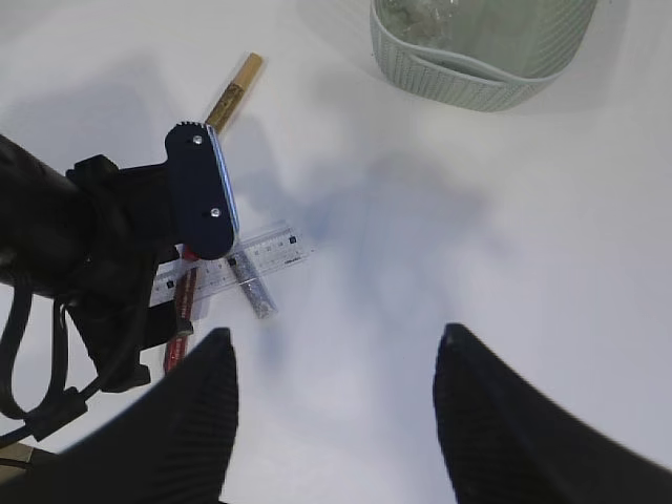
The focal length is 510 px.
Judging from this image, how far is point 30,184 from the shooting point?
0.714 ft

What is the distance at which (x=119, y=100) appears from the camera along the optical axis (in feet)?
1.443

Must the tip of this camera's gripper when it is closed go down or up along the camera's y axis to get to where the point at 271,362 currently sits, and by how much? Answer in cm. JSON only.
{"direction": "down", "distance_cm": 7.6}

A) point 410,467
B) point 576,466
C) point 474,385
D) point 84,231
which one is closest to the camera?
point 576,466

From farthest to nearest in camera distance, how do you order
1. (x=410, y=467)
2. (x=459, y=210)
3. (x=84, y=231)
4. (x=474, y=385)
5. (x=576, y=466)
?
(x=459, y=210) → (x=410, y=467) → (x=84, y=231) → (x=474, y=385) → (x=576, y=466)

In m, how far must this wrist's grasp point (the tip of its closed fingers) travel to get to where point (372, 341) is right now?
0.293

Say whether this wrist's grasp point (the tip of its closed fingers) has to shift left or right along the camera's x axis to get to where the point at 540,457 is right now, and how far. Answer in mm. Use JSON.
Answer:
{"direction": "right", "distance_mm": 28}

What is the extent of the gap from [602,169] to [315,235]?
0.244 m

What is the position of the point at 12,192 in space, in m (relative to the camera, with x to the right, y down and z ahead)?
(-0.130, -0.016, 0.207)

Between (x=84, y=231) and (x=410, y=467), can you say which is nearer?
(x=84, y=231)

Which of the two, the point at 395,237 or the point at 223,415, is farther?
the point at 395,237

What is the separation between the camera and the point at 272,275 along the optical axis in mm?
415

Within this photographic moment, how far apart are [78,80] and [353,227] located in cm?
26.6

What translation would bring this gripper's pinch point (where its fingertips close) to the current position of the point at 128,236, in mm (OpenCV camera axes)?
(-105, -23, 141)

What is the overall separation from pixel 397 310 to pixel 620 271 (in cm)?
18.2

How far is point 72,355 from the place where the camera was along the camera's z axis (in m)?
0.401

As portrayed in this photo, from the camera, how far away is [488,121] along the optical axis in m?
0.438

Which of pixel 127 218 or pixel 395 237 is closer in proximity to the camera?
pixel 127 218

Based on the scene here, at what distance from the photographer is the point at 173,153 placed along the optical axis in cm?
25.8

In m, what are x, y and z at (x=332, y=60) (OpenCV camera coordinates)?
(-0.005, -0.149, 0.447)

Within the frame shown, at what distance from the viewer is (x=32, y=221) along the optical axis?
0.218 meters

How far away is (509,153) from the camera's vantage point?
43.4cm

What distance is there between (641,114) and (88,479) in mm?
491

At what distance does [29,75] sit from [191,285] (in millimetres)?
234

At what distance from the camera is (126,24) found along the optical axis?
451 millimetres

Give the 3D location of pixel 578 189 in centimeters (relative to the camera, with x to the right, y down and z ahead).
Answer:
(19.8, -3.5, 42.9)

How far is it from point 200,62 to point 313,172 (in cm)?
13.8
